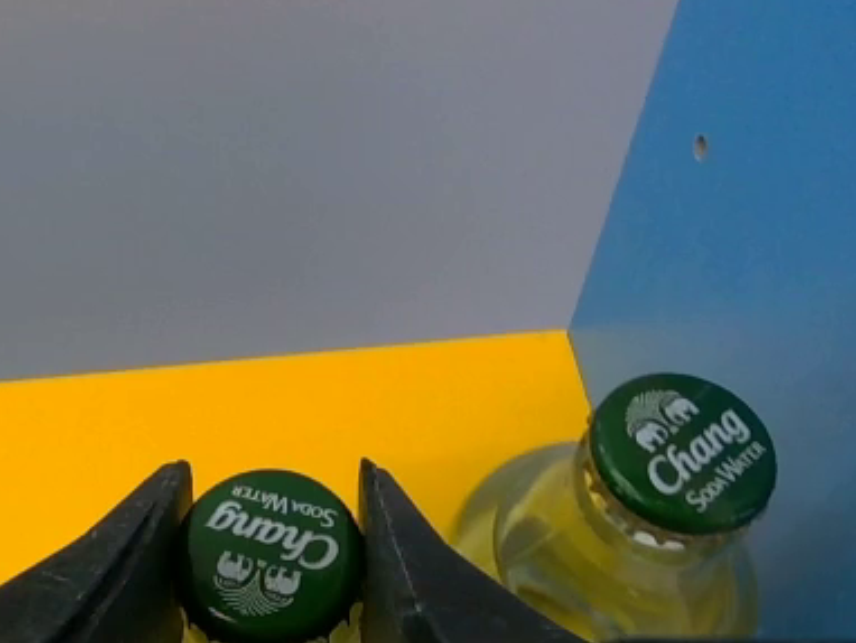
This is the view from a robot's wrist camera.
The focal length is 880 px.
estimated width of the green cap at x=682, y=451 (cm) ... 2.6
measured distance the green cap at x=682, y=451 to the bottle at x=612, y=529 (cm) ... 1.7
